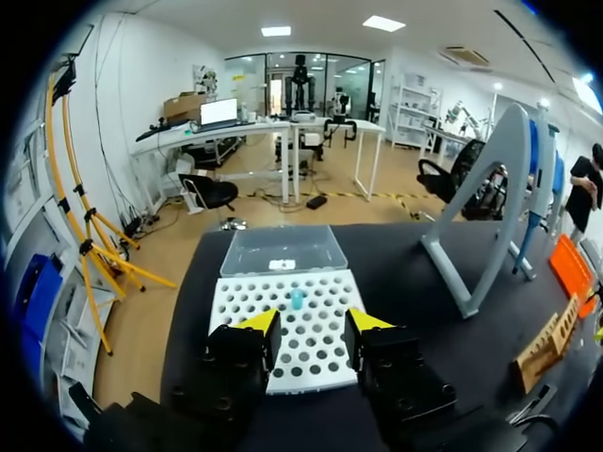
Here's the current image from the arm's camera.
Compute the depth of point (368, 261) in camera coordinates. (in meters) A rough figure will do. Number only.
0.3
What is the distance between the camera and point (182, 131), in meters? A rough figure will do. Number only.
1.2
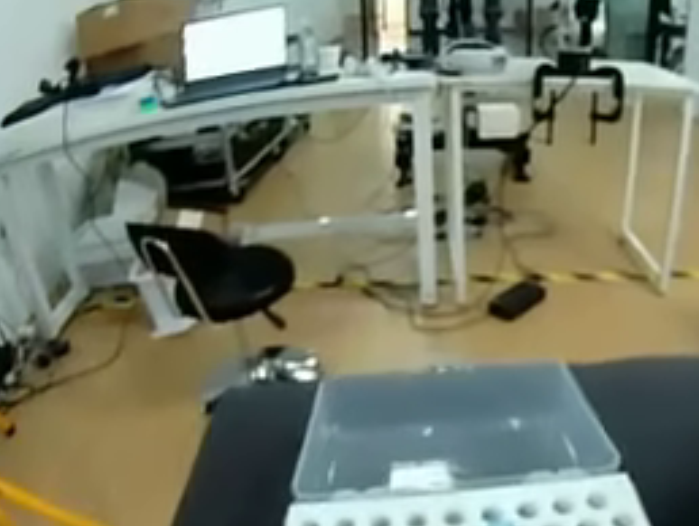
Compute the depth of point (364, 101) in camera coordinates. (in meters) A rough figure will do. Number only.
1.6
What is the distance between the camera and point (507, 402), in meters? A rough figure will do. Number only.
0.3
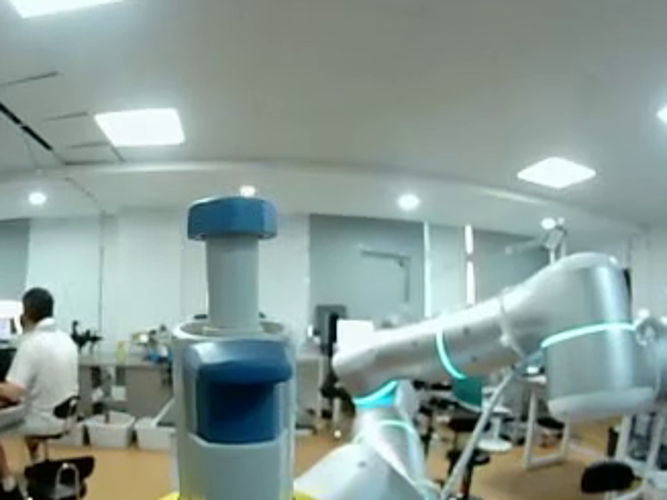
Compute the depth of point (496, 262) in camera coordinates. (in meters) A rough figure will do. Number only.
6.1
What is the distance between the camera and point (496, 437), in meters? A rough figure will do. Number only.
3.9
